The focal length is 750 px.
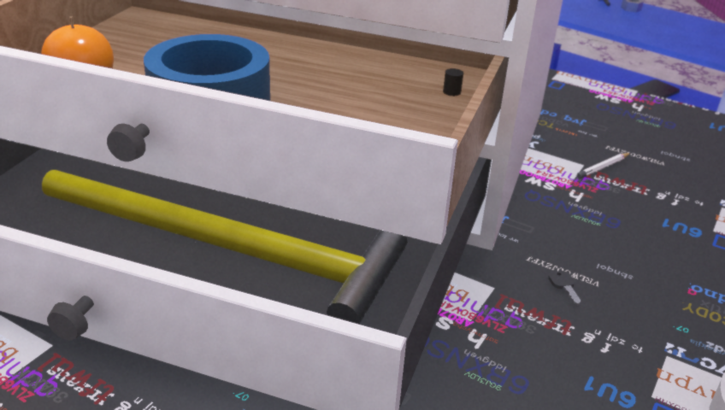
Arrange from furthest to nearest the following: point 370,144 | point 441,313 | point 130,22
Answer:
point 130,22, point 441,313, point 370,144

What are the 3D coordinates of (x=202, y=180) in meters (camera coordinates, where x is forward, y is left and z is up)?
(0.557, 0.119, 0.018)

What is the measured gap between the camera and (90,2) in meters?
0.798

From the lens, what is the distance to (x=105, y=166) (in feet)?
2.470

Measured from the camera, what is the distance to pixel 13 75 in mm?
567

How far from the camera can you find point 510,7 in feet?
1.975

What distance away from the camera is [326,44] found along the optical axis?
31.45 inches

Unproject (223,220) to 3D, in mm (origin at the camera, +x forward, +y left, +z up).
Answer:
(640, 118, -13)

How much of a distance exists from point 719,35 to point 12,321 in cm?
146.6

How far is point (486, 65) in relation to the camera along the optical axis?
2.498ft

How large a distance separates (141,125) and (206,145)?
0.051m

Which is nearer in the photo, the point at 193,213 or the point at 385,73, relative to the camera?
the point at 193,213

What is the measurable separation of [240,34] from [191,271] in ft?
1.000

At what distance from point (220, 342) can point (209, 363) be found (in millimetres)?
25

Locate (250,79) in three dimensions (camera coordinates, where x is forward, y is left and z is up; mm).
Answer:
(615, 91, 102)

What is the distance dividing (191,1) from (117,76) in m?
0.157

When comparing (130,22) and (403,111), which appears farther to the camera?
(130,22)

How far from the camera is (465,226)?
2.107 ft

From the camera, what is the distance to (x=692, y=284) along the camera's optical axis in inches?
26.15

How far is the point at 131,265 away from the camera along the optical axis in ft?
1.665

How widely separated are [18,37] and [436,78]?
1.311 feet

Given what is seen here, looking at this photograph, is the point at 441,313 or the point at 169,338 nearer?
the point at 169,338

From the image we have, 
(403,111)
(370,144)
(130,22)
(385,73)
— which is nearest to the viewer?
(370,144)
